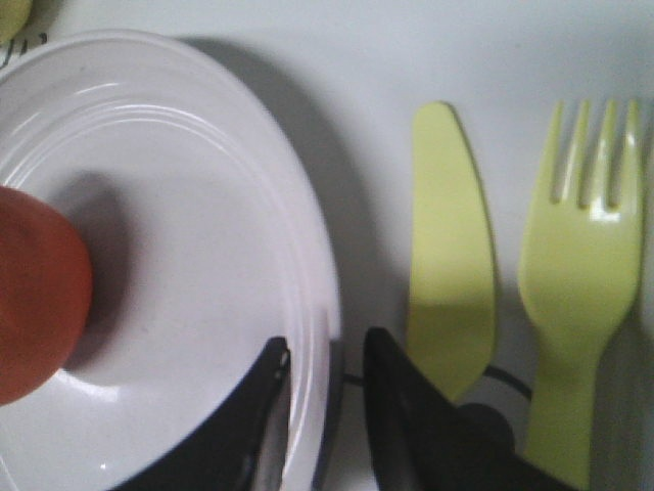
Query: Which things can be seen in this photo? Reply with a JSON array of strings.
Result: ["white plate", "rounded red-orange object", "yellow-green knife", "yellow-green fork", "black gripper fingers"]
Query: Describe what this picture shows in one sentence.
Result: A black gripper reaches over a pale surface with a white plate holding a rounded red-orange object, beside a yellow-green knife and fork.
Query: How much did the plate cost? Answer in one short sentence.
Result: The photo can't tell me what the plate cost.
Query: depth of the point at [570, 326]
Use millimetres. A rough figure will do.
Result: Estimated at 116mm.
